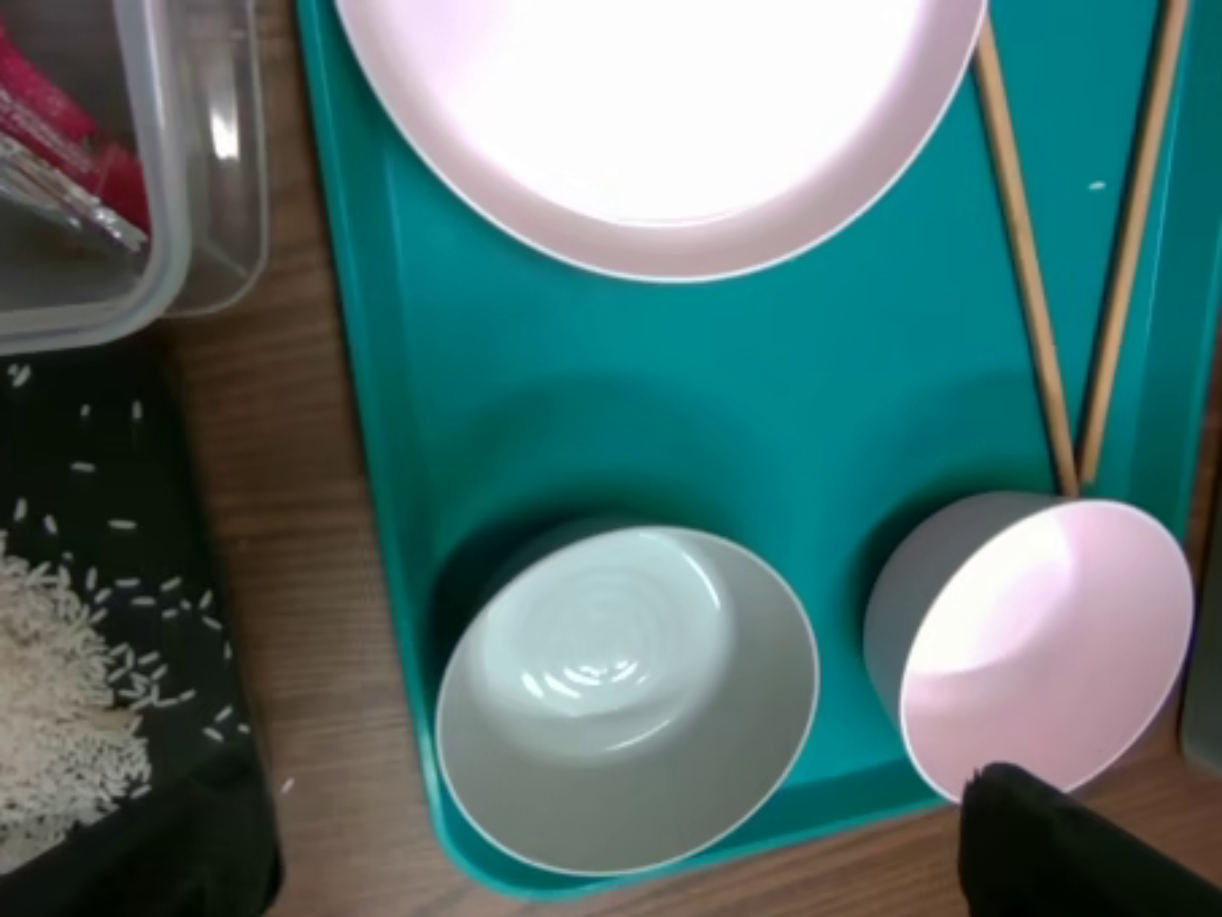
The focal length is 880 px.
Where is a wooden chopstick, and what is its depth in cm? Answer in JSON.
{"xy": [1166, 82], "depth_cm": 29.1}
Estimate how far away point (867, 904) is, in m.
0.389
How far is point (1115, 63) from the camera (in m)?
0.291
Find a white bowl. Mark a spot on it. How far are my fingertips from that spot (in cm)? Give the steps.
Where the fingertips would meet: at (611, 797), depth ≈ 9.5 cm
White bowl: at (627, 699), depth ≈ 31.6 cm
Forward = object depth - fingertip depth = 31.6 - 9.5 = 22.1 cm
Right of the fingertips ≈ 0.3 cm
Down from the fingertips ≈ 4.3 cm
Straight-line distance = √(forward² + right² + down²) = √(22.1² + 0.3² + 4.3²) = 22.5 cm
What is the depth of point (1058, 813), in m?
0.079
